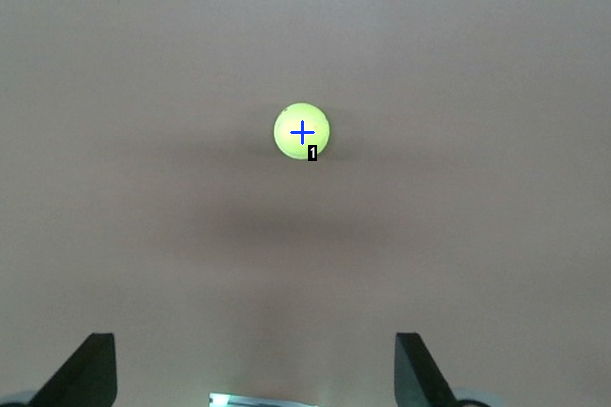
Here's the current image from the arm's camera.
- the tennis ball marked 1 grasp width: 6.5 cm
